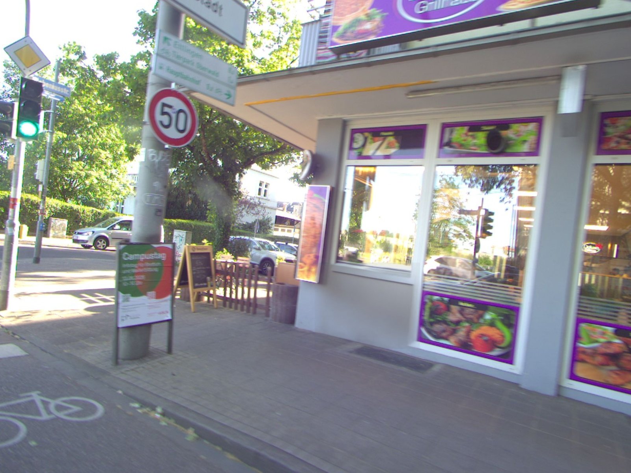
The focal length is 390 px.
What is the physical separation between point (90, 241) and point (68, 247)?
1034mm

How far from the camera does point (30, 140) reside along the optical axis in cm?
548

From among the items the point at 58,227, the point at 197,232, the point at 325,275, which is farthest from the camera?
the point at 197,232

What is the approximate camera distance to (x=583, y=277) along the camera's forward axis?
430cm

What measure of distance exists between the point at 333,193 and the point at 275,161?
10.7 meters

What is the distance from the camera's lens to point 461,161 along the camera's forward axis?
5.07 metres

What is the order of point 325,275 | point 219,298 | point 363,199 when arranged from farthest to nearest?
point 363,199
point 219,298
point 325,275

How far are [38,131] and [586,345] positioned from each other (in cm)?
738

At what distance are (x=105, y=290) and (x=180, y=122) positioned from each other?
17.2 feet

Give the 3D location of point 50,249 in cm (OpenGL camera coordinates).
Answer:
(-1078, -52, -1549)

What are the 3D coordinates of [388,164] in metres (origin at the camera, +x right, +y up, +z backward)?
(1.04, 0.98, -5.61)

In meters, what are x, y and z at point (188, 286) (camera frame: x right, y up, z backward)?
(-2.35, -0.90, -7.09)

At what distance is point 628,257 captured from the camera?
50.4 ft

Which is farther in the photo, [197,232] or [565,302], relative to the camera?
[197,232]

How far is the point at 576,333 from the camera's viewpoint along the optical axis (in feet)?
14.0

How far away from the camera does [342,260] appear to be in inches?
236

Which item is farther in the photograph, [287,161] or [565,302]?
[287,161]

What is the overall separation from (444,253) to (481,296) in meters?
3.86

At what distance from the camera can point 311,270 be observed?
5.82m

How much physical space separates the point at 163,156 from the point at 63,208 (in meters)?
21.0

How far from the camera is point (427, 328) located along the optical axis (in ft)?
16.7

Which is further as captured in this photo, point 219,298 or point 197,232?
point 197,232

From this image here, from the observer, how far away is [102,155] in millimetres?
22930
